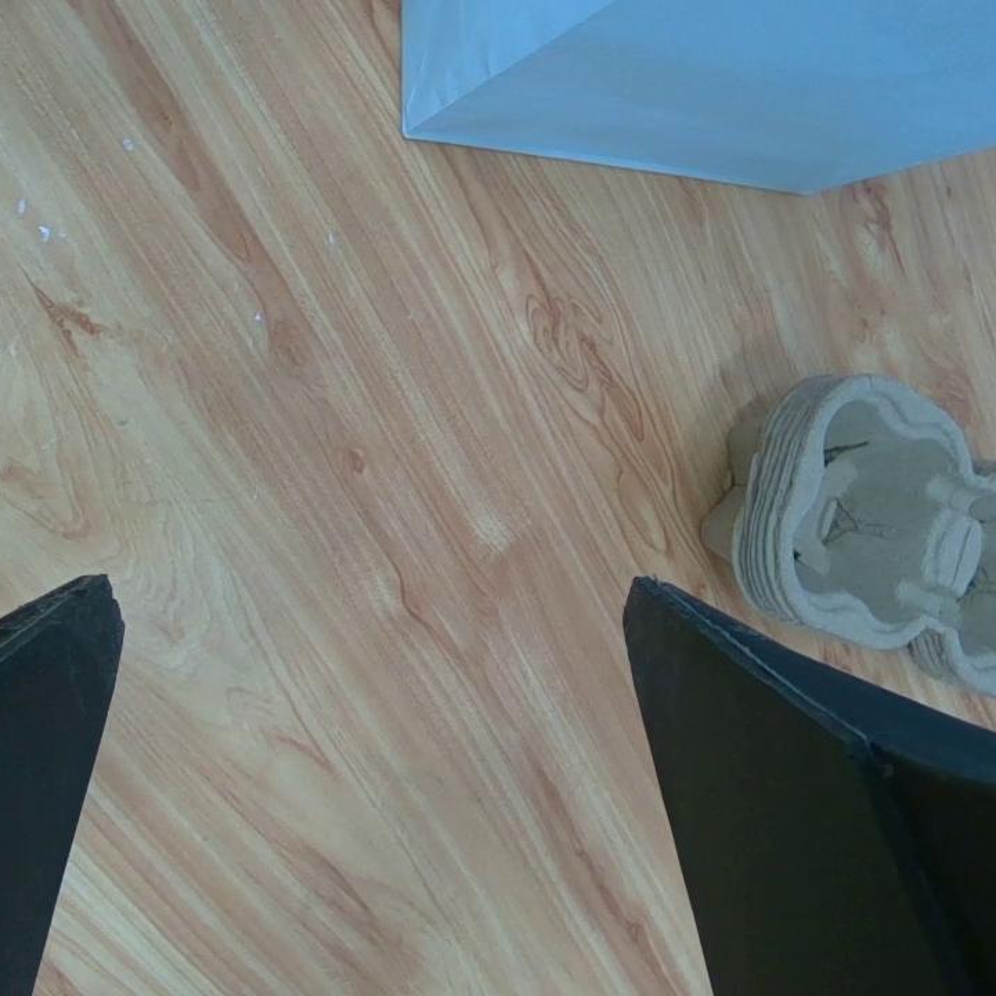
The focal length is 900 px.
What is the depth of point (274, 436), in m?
0.320
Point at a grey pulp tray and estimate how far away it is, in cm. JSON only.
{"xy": [917, 536], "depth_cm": 38.2}
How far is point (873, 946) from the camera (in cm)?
7.6
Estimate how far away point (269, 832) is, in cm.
33.4
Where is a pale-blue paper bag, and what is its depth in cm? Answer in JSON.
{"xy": [793, 83], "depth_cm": 26.8}
